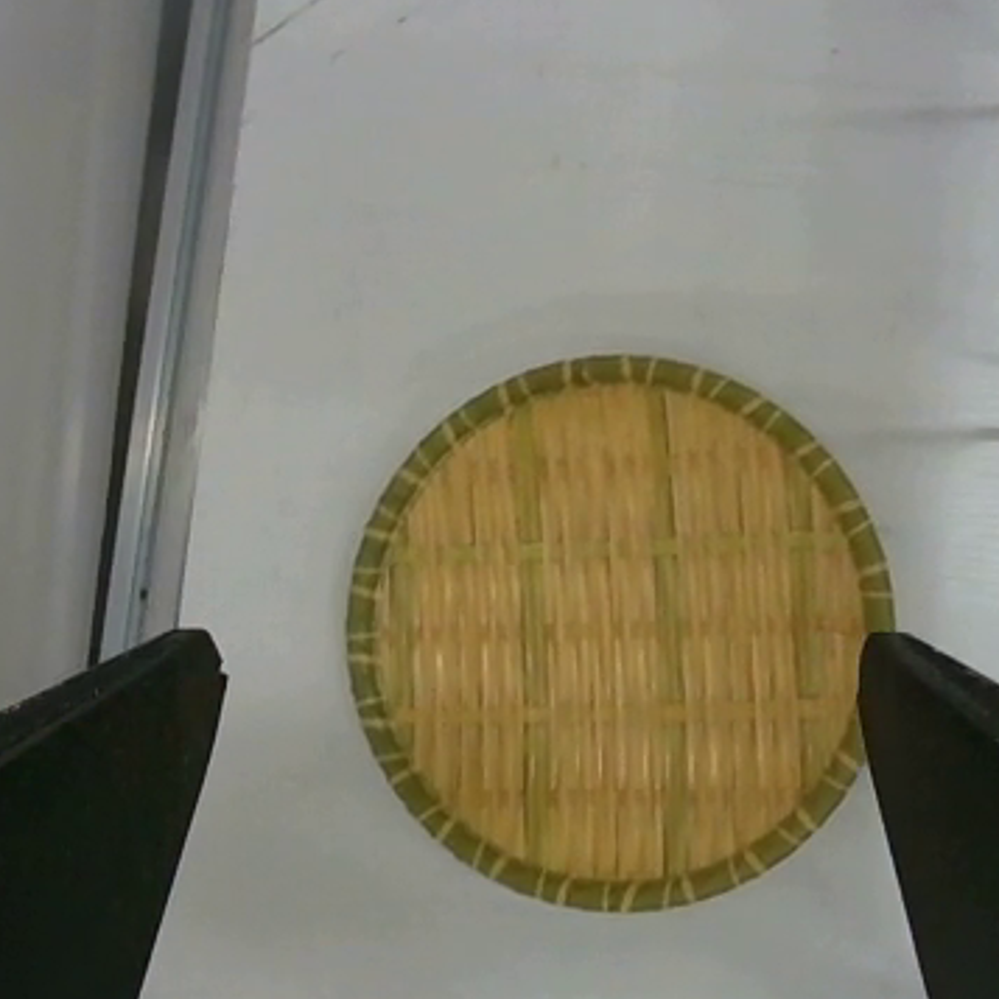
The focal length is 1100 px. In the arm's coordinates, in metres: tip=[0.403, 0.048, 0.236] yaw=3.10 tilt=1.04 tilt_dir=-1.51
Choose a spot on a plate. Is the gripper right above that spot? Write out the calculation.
Plate: pixel (617, 631)
Going straight down, the gripper lands at: (696, 672)
Gap right in the picture ≈ -0.026 m
Gap up in the picture ≈ 0.014 m
Picture right, in the arm's axes = (cos(yaw), sin(yaw)) = (cos(3.10), sin(3.10)) = (-0.999, 0.042)
Picture up, in the arm's axes = (-sin(yaw), cos(yaw)) = (-0.042, -0.999)
Move = gap right × picture right + gap up × picture up = -0.026 × (-0.999, 0.042) + 0.014 × (-0.042, -0.999) = (0.025, -0.015) m
New position = tip + move = (0.403, 0.048) + (0.025, -0.015) = (0.428, 0.033) m
Distance to move = √(0.025² + (-0.015)²) = 0.029 m
Lined up (within 0.02 m)? 0.029 ≥ 0.02, so no
